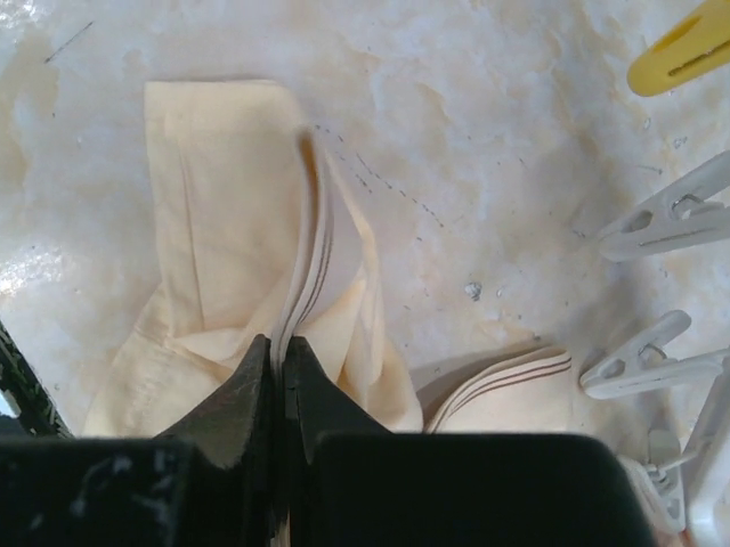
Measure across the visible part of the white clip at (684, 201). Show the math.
Physical size ≈ 2.6 cm
Opposite edges: (679, 177), (695, 244)
Size in pixels = √((695 − 679)² + (244 − 177)²) = 69 px
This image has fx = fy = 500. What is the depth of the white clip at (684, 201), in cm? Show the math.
Depth = focal length × physical size / size in pixels = 500 × 2.6 / 69 = 18.8 cm
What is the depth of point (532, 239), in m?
0.22
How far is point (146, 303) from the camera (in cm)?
16.9
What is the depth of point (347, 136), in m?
0.19
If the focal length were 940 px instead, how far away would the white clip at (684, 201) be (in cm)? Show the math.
Depth = focal length × physical size / size in pixels = 940 × 2.6 / 69 = 35.4 cm
